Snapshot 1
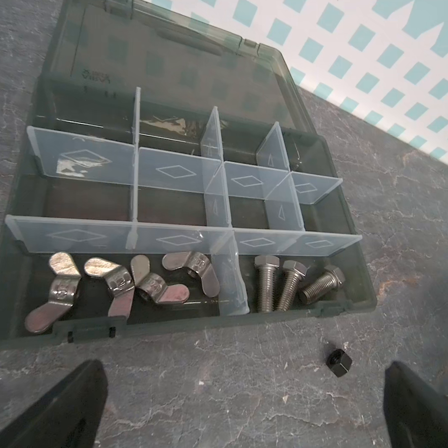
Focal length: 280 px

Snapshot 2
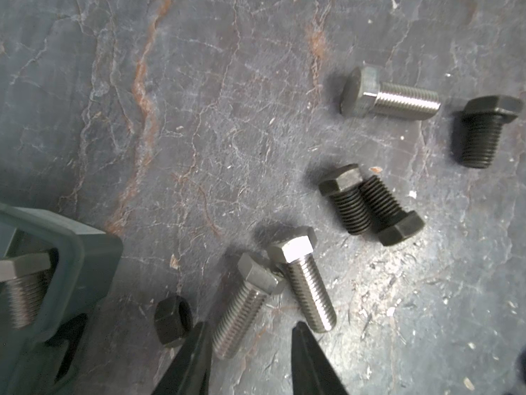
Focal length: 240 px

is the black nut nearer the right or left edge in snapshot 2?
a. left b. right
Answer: a. left
